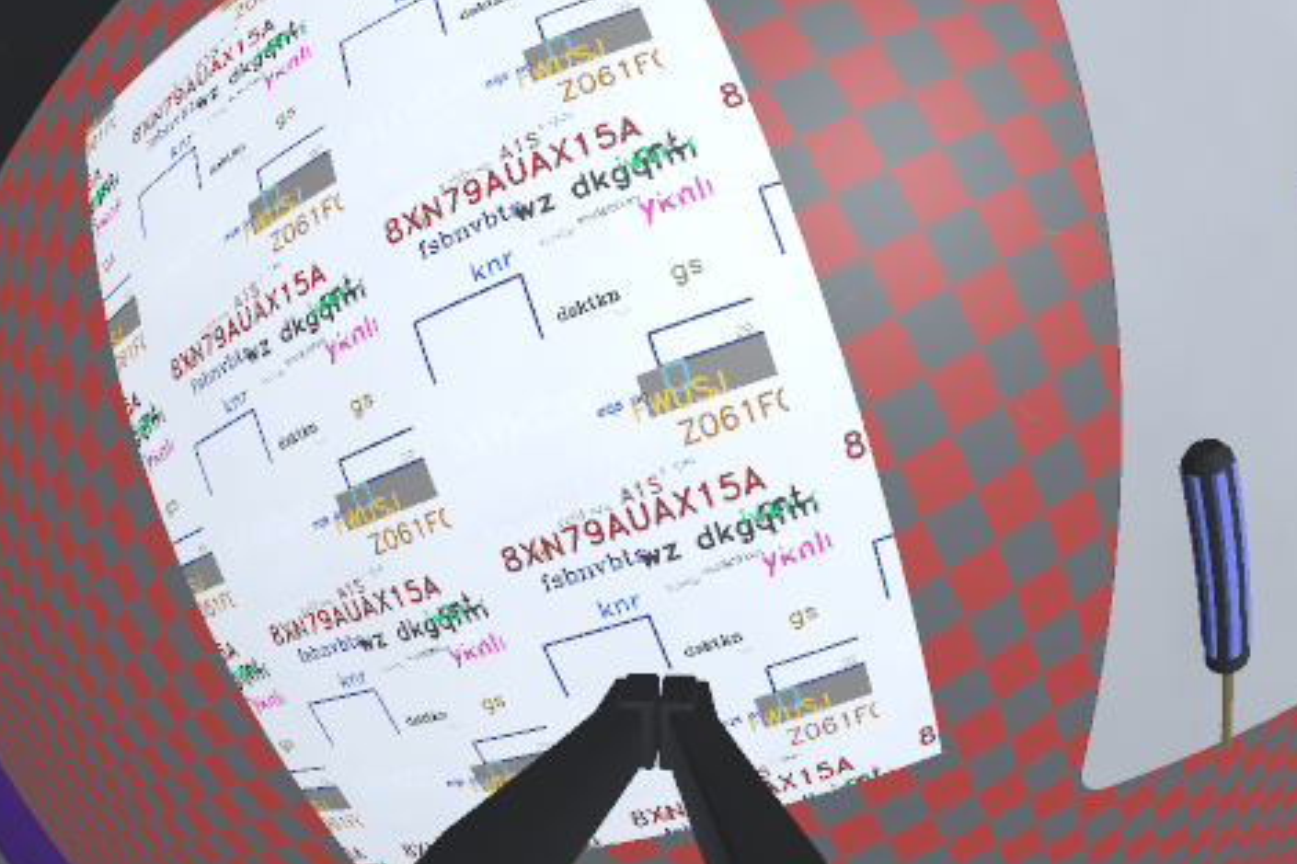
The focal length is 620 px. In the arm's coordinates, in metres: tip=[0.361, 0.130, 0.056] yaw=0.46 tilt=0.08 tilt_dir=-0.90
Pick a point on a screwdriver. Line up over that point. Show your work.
Screwdriver: pixel (1218, 561)
Spot straight below the gripper: (668, 656)
Offset right in the picture ≈ 0.155 m
Offset up in the picture ≈ 0.027 m
Picture right, in the arm's axes = (cos(yaw), sin(yaw)) = (cos(0.46), sin(0.46)) = (0.896, 0.444)
Picture up, in the arm's axes = (-sin(yaw), cos(yaw)) = (-0.444, 0.896)
Move = offset right × picture right + offset up × picture up = 0.155 × (0.896, 0.444) + 0.027 × (-0.444, 0.896) = (0.127, 0.093) m
Goal = tip + move = (0.361, 0.130) + (0.127, 0.093) = (0.488, 0.223) m
Length of the move = √(0.127² + 0.093²) = 0.157 m
Already lined up (within 0.02 m)? 0.157 ≥ 0.02, so no
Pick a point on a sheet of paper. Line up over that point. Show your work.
Sheet of paper: pixel (495, 360)
Spot straight below the gripper: (668, 656)
Offset right in the picture ≈ -0.041 m
Offset up in the picture ≈ 0.074 m
Picture right, in the arm's axes = (cos(yaw), sin(yaw)) = (cos(0.46), sin(0.46)) = (0.896, 0.444)
Picture up, in the arm's axes = (-sin(yaw), cos(yaw)) = (-0.444, 0.896)
Move = offset right × picture right + offset up × picture up = -0.041 × (0.896, 0.444) + 0.074 × (-0.444, 0.896) = (-0.070, 0.048) m
Goal = tip + move = (0.361, 0.130) + (-0.070, 0.048) = (0.291, 0.178) m
Length of the move = √((-0.070)² + 0.048²) = 0.085 m
Already lined up (within 0.02 m)? 0.085 ≥ 0.02, so no
